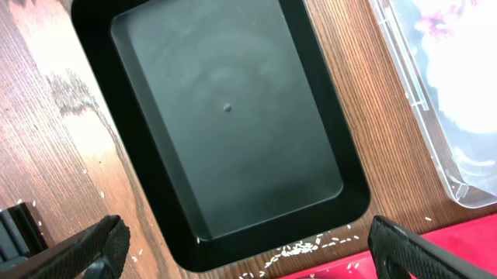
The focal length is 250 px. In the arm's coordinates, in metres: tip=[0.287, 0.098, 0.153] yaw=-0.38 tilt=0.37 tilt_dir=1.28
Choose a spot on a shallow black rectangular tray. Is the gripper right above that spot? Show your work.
Shallow black rectangular tray: pixel (210, 67)
Spot straight below the gripper: (253, 159)
Gap right in the picture ≈ -0.046 m
Gap up in the picture ≈ 0.093 m
Picture right, in the arm's axes = (cos(yaw), sin(yaw)) = (cos(-0.38), sin(-0.38)) = (0.929, -0.371)
Picture up, in the arm's axes = (-sin(yaw), cos(yaw)) = (0.371, 0.929)
Move = gap right × picture right + gap up × picture up = -0.046 × (0.929, -0.371) + 0.093 × (0.371, 0.929) = (-0.008, 0.103) m
Target = tip + move = (0.287, 0.098) + (-0.008, 0.103) = (0.279, 0.201) m
Length of the move = √((-0.008)² + 0.103²) = 0.103 m
Lined up (within 0.02 m)? 0.103 ≥ 0.02, so no
